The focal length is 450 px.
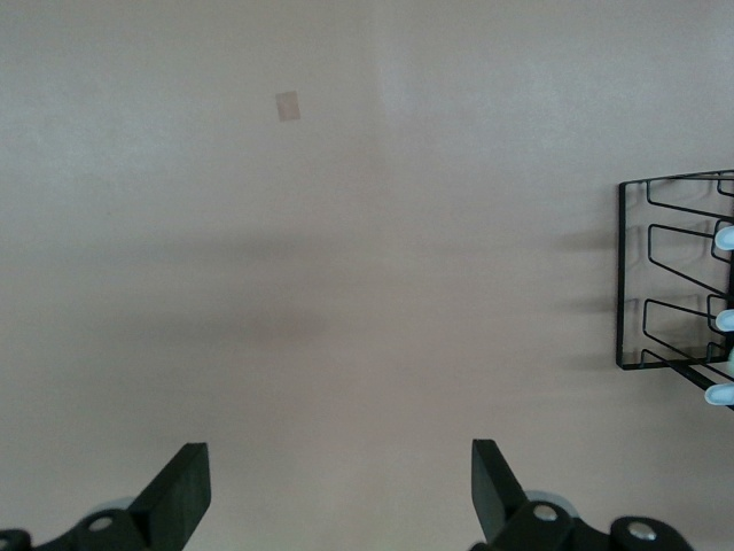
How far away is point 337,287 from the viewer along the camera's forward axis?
1.757ft

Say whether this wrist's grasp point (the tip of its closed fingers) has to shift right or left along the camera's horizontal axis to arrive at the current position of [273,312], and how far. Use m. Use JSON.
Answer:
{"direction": "left", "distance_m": 0.109}

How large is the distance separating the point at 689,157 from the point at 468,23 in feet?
0.92

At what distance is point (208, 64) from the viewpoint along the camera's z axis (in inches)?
19.00

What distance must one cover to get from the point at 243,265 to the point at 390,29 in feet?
1.02

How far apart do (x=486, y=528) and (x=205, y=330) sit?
1.610ft

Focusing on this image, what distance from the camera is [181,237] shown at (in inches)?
20.88

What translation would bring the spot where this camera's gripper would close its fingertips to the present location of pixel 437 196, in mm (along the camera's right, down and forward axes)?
(86, -157, 340)

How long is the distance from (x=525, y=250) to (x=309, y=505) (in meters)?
0.45

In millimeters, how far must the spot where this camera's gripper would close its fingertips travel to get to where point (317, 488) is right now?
497

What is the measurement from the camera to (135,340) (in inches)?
22.26

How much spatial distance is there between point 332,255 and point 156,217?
21.4 centimetres

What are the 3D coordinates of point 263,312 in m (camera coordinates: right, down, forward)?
(-0.132, 0.040, 0.548)

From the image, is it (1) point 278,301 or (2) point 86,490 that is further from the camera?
(2) point 86,490

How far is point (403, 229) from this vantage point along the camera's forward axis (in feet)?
1.69

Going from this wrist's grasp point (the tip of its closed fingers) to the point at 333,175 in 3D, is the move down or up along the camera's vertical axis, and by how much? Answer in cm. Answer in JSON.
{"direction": "up", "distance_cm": 18.2}

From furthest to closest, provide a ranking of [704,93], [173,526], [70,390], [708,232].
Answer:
[70,390] > [708,232] > [704,93] > [173,526]

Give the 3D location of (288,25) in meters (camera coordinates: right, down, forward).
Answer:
(-0.087, -0.271, 0.469)

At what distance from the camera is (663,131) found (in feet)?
1.56

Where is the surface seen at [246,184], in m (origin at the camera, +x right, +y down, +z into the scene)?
(-0.144, -0.111, 0.511)

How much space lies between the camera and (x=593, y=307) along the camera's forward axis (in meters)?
0.53

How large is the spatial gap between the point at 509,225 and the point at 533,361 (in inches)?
6.75

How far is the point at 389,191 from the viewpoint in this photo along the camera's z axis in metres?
0.51

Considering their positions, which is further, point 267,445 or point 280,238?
point 267,445

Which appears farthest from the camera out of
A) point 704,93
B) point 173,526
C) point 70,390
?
point 70,390

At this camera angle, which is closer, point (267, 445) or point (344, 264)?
point (344, 264)

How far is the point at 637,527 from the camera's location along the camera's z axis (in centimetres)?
9.6
